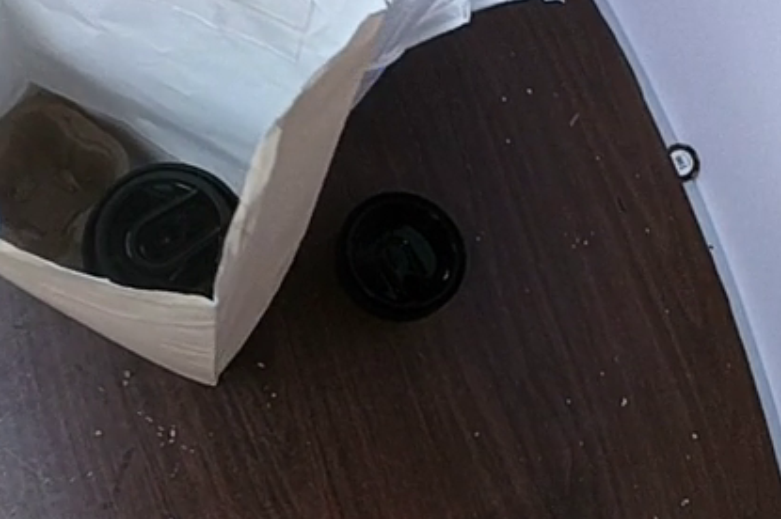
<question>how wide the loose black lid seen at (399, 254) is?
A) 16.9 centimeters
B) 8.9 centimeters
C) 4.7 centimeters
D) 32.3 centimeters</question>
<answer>B) 8.9 centimeters</answer>
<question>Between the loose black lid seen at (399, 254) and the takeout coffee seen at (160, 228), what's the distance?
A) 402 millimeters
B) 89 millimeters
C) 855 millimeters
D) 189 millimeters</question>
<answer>D) 189 millimeters</answer>
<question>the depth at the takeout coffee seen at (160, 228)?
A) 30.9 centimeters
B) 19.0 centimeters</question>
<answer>A) 30.9 centimeters</answer>
